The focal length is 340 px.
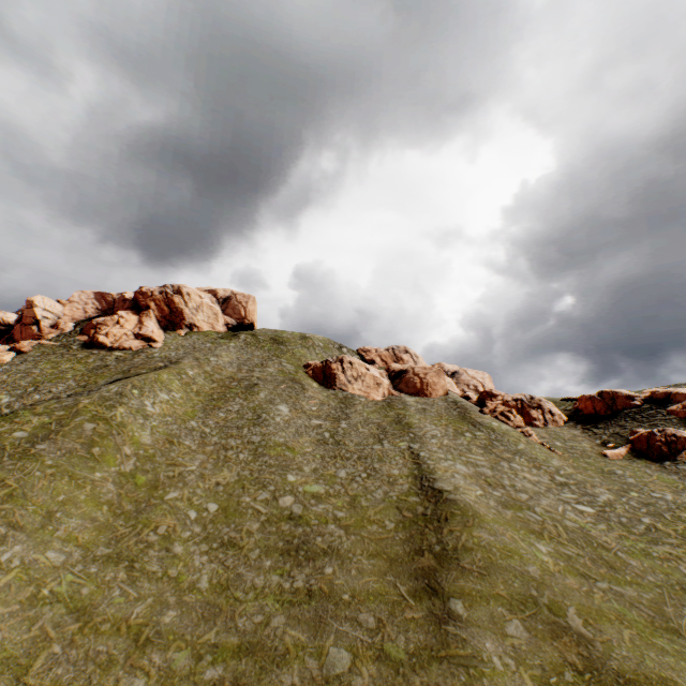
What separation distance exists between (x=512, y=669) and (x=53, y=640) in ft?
68.0

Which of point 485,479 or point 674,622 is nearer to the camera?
point 674,622

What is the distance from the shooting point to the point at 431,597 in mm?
18375

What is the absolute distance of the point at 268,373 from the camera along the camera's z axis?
2288 inches

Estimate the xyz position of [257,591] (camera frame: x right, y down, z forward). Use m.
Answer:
(-4.87, 14.19, 19.61)

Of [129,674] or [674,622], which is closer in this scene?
[129,674]

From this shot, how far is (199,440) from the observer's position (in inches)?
1406

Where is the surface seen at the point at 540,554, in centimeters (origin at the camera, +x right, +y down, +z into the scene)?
(1259, 1347, 2183)

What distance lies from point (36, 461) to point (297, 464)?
792 inches

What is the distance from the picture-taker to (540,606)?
18.0 meters

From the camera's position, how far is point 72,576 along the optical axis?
62.2 feet

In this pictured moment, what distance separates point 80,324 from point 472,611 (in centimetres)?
7916

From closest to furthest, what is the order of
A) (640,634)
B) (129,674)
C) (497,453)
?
(129,674)
(640,634)
(497,453)

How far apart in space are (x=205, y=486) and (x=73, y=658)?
13.8 m

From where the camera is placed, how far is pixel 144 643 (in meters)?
16.3

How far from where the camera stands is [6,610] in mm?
16156

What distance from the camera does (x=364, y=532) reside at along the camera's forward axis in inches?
955

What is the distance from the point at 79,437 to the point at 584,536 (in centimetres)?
4038

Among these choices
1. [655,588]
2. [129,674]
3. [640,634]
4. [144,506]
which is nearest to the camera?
[129,674]

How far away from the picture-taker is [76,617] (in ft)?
55.5

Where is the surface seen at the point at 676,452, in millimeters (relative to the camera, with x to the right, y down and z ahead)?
(36595, 12042, 37594)

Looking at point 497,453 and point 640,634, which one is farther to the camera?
point 497,453

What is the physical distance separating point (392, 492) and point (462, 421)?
754 inches
